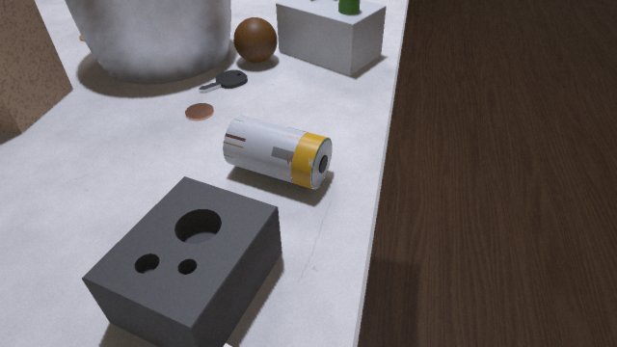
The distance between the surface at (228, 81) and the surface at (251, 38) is 1.7 in.
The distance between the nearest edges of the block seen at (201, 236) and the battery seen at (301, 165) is 1.7 in.
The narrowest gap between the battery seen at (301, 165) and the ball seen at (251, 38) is 4.5 in.
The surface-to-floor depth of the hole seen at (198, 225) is 0.5 in.
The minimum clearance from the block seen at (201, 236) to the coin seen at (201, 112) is 4.2 in.
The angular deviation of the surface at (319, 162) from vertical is 4 degrees.
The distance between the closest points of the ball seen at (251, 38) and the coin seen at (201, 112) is 2.6 in.
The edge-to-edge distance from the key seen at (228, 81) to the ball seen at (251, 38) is 0.5 in.
